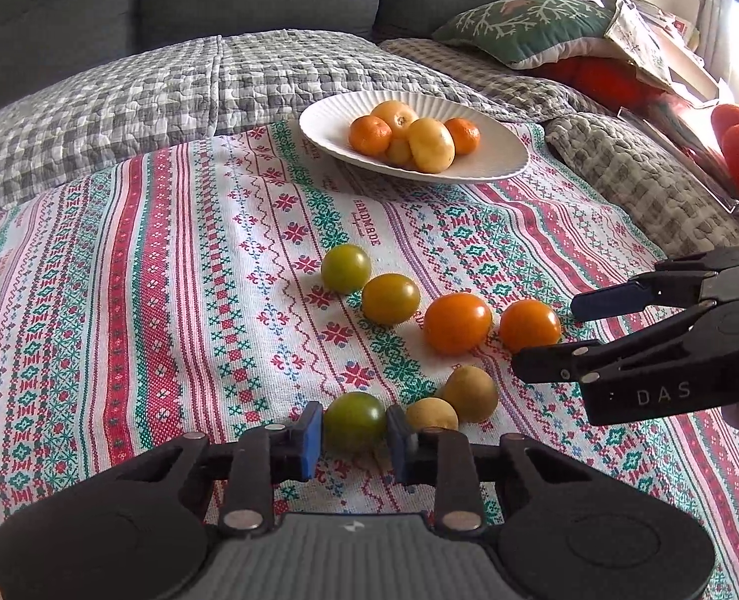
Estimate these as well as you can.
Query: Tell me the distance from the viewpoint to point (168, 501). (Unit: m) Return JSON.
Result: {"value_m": 0.057}
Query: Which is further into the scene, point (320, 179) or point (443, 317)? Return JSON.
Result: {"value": "point (320, 179)"}
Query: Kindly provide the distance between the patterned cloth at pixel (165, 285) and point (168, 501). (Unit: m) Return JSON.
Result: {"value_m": 0.168}
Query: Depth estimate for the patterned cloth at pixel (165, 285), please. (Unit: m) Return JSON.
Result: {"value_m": 0.195}
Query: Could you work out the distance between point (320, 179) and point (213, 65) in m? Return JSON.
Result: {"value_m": 0.231}
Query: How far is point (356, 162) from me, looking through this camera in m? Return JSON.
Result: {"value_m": 0.251}
